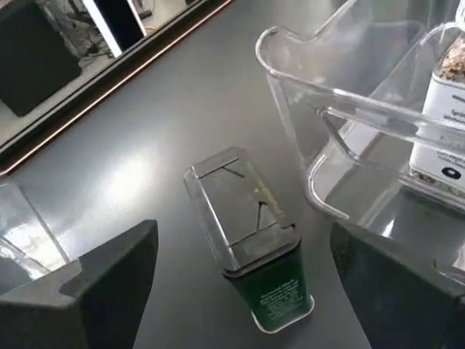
[request] How far are you from the green-lidded spice jar @ (254, 238)? Measure from the fingertips. Report lengths in inches.
[reply] 0.2 inches
